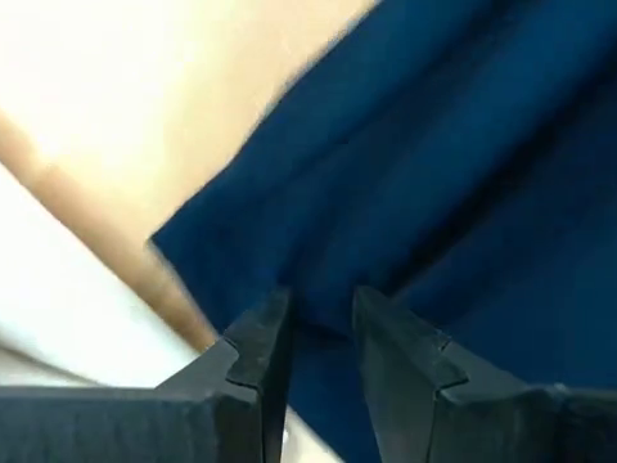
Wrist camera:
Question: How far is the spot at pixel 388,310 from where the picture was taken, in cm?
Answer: Around 8.8 cm.

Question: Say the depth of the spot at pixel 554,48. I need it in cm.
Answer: Around 10.3 cm.

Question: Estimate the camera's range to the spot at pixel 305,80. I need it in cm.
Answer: Around 11.5 cm.

